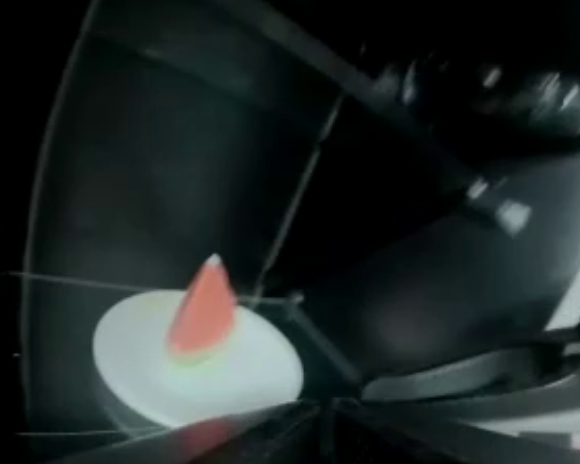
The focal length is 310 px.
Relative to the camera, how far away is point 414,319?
27.0cm

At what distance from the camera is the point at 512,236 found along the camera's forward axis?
208mm

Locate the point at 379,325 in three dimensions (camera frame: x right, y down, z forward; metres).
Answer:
(0.089, 0.095, 0.298)

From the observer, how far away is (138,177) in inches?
11.53

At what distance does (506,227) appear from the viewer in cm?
21.2

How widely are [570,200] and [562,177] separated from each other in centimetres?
1.8

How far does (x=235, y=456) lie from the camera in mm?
67

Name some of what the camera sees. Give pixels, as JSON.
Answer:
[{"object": "plate", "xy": [142, 358]}, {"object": "red watermelon wedge", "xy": [206, 304]}]

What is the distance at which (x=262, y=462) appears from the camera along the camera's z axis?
6.9 centimetres

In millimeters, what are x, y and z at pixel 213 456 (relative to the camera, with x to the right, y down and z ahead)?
(-20, 54, 66)

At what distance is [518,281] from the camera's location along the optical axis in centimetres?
20.1

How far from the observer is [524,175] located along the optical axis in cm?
20.0
